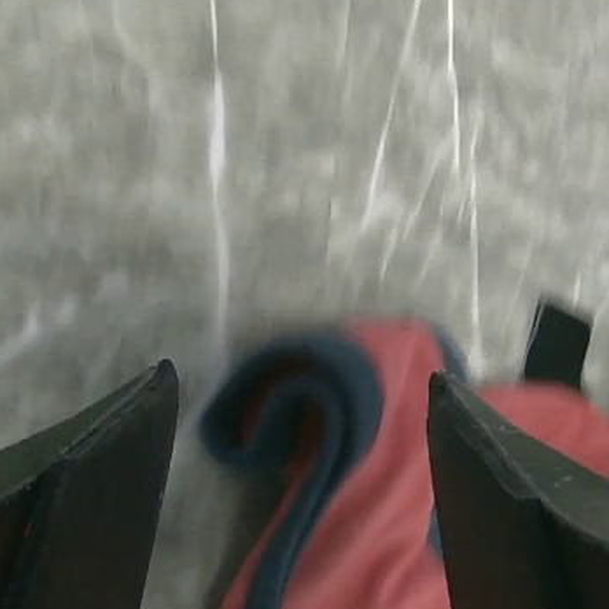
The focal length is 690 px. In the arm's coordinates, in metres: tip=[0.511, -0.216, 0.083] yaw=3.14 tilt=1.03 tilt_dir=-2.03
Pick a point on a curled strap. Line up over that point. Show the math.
Curled strap: at (296, 422)
Where the gripper would land: (181, 363)
Gap right in the image ~ 0.021 m
Gap up in the image ~ -0.015 m
Image right, in the arm's axes = (cos(yaw), sin(yaw)) = (cos(3.14), sin(3.14)) = (-1.000, 0.002)
Image up, in the arm's axes = (-sin(yaw), cos(yaw)) = (-0.002, -1.000)
Move = gap right * image right + gap up * image up = 0.021 * (-1.000, 0.002) + (-0.015) * (-0.002, -1.000) = (-0.021, 0.015) m
Target = tip + move = (0.511, -0.216) + (-0.021, 0.015) = (0.490, -0.201) m
Distance to move = sqrt((-0.021)**2 + 0.015**2) = 0.026 m
Lined up before moving (within 0.02 m)? 0.026 >= 0.02, so no
